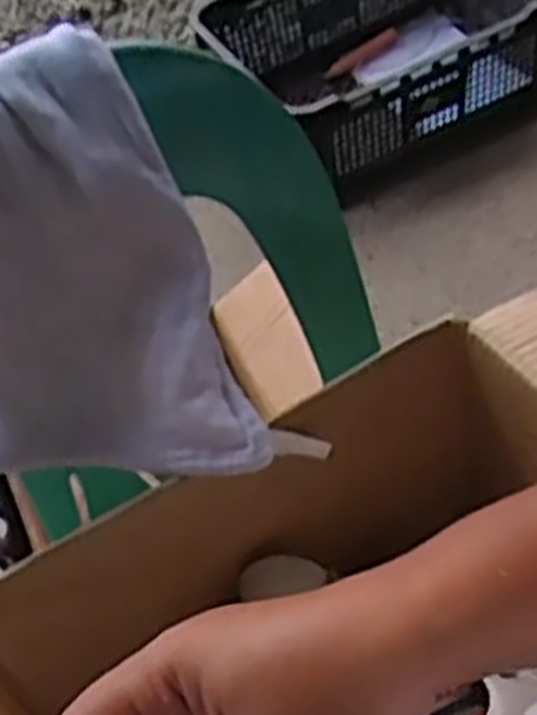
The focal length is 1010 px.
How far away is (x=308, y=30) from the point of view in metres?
1.929

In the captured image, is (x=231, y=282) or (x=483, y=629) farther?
(x=231, y=282)

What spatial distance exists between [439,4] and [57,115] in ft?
5.306

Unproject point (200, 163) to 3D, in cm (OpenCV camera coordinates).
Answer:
(-4.0, -11.4, 64.1)

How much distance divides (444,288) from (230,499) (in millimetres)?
977

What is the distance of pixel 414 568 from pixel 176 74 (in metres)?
0.394

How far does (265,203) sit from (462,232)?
1.033 metres

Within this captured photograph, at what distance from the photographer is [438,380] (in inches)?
25.28

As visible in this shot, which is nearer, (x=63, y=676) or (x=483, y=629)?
(x=483, y=629)

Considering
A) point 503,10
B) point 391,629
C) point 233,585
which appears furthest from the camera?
point 503,10

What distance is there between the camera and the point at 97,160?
0.572 meters

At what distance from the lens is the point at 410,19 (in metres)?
2.037

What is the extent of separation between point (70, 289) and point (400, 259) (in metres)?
1.047

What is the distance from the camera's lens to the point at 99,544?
60.6 cm

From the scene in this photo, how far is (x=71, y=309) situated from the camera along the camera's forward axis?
61.1 centimetres

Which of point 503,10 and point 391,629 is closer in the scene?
point 391,629

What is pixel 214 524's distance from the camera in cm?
64.7

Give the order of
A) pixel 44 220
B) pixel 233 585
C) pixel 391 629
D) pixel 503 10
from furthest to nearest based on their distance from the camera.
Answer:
pixel 503 10, pixel 233 585, pixel 44 220, pixel 391 629

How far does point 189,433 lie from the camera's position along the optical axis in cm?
58.9

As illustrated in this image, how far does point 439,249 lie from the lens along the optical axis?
1.603 m

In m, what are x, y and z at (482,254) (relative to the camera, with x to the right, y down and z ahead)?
(0.332, -0.157, 1.589)

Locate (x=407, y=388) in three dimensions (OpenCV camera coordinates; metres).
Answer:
(0.088, 0.020, 0.640)

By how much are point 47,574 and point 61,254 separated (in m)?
0.184
